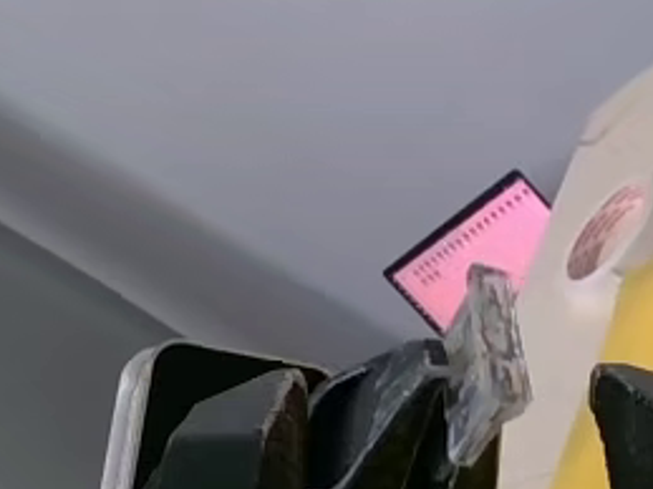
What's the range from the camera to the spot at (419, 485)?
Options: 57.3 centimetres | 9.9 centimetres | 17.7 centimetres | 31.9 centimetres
9.9 centimetres
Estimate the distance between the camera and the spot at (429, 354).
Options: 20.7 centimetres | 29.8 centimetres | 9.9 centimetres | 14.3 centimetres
9.9 centimetres
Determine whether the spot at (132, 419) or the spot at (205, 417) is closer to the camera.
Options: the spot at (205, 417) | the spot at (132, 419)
the spot at (205, 417)
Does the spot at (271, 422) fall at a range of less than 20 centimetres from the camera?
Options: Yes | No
Yes
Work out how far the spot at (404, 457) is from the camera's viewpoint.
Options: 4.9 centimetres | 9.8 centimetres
9.8 centimetres
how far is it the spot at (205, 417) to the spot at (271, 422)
0.6 centimetres
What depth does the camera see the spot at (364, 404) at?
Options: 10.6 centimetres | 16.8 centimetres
10.6 centimetres
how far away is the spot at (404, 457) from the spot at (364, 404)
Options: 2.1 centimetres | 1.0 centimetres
1.0 centimetres
